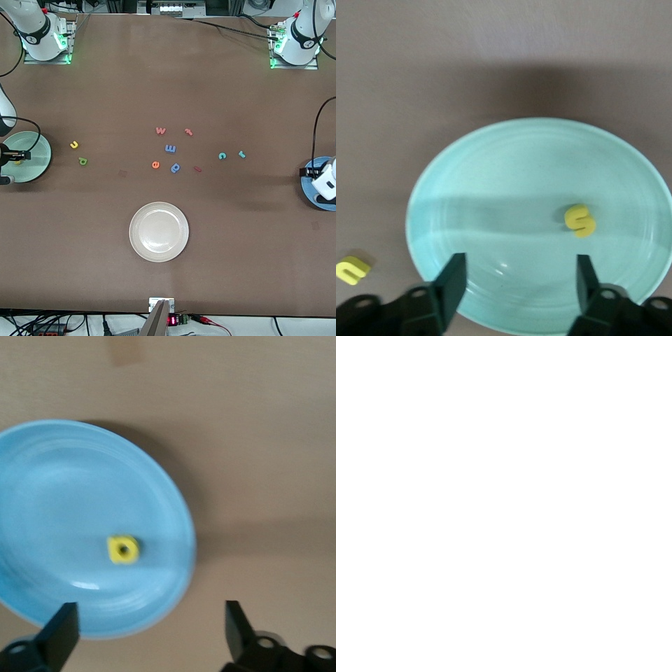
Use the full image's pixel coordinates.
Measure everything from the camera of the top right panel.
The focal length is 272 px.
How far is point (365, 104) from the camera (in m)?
0.187
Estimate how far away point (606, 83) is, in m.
0.177
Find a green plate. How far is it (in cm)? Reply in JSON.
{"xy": [526, 169], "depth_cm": 19.7}
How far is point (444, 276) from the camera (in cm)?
12.7
